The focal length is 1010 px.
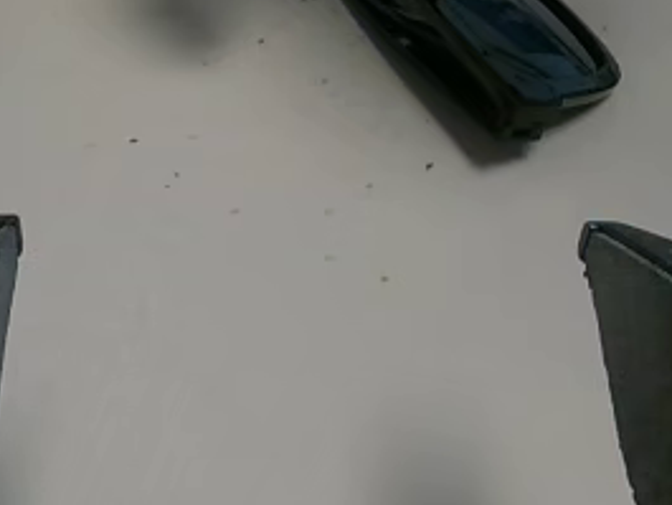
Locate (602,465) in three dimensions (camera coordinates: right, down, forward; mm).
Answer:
(43, 34, 173)

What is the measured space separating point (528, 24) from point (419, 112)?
0.034 meters

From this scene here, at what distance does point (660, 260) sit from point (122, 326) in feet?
0.352

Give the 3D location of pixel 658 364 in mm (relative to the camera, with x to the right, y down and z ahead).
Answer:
(32, 11, 108)

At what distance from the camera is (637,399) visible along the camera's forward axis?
0.113 meters

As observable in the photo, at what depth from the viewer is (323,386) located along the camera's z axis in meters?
0.180

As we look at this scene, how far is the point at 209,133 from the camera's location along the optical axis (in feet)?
0.727

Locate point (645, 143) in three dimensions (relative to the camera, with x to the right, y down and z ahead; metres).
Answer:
(0.066, -0.024, 0.223)

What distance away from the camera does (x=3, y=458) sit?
16.8 cm

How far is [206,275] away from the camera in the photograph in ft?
0.641

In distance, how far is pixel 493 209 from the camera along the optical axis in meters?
0.209

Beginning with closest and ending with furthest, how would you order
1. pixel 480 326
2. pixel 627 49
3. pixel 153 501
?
pixel 153 501 → pixel 480 326 → pixel 627 49

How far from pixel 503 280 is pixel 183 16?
10.9 centimetres

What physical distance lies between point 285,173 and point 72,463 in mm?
78

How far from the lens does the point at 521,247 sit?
0.665ft

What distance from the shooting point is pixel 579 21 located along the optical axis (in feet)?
0.782

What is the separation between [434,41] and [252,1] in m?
0.054

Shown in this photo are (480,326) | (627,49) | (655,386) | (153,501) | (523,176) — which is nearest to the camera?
(655,386)

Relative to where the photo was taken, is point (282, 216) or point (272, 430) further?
point (282, 216)

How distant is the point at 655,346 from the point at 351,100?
0.132m

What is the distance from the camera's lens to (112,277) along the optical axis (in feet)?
0.636

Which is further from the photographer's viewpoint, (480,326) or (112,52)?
(112,52)
